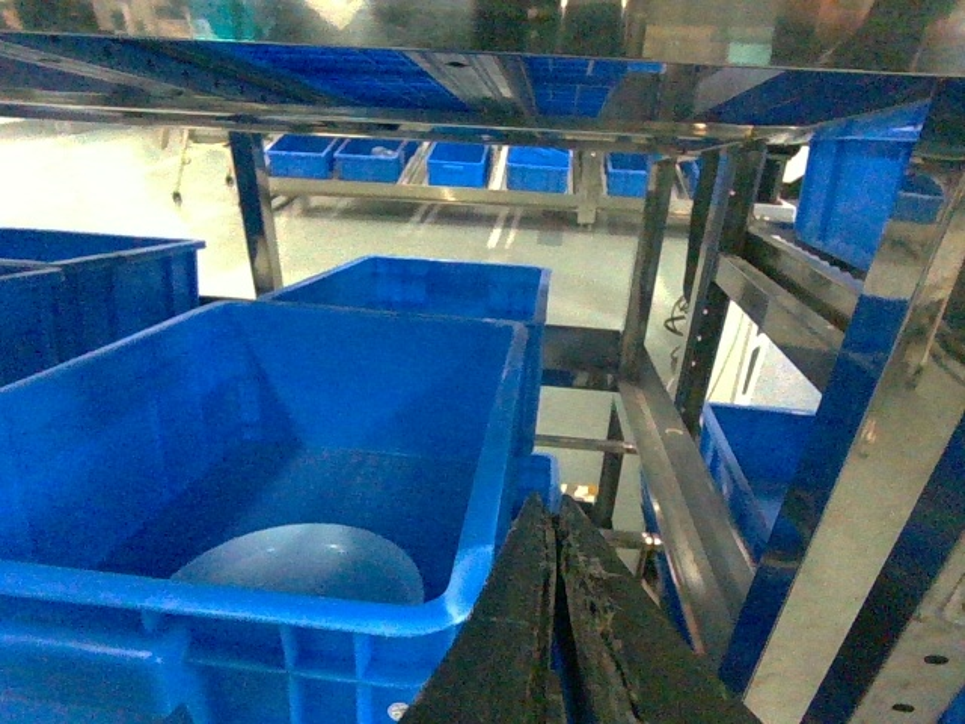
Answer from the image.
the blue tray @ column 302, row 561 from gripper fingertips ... 43.5 cm
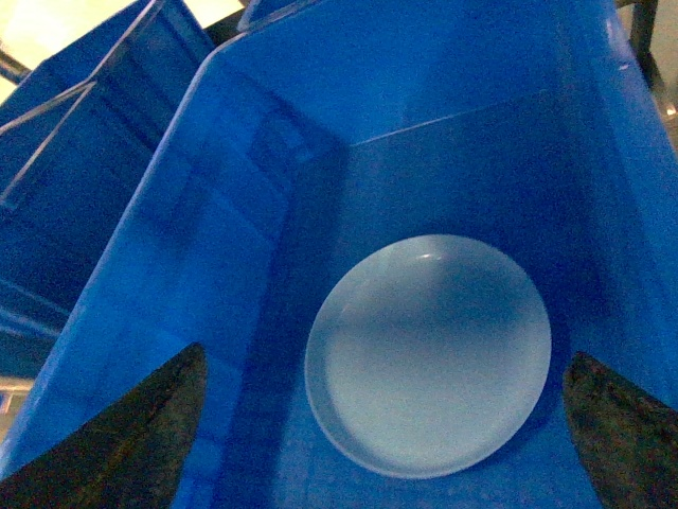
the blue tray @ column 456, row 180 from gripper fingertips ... 34.1 cm
